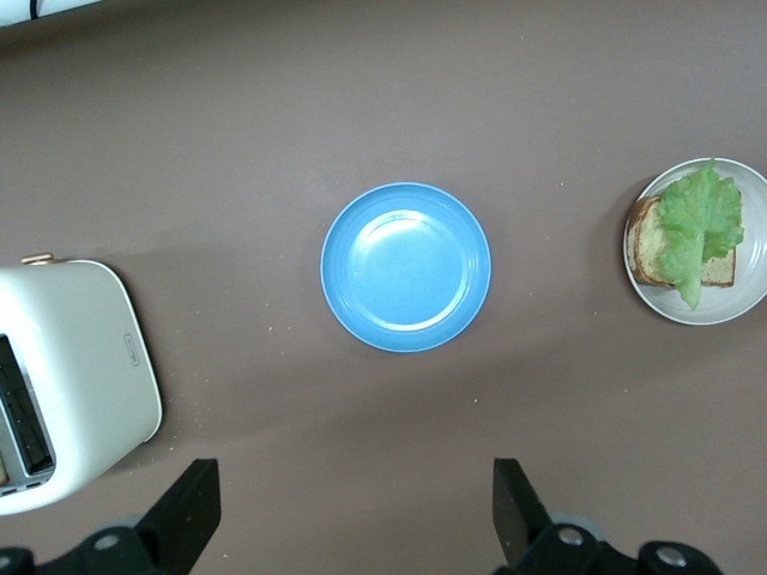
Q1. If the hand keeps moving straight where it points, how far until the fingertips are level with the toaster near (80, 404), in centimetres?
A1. 25.5cm

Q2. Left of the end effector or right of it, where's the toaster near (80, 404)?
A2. Left

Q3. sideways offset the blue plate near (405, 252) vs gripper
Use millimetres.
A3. Right: 31mm

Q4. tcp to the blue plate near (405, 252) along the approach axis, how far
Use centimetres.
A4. 39.7cm

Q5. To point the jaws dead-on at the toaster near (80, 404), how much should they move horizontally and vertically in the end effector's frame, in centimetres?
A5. Left: 27.3cm, down: 6.3cm

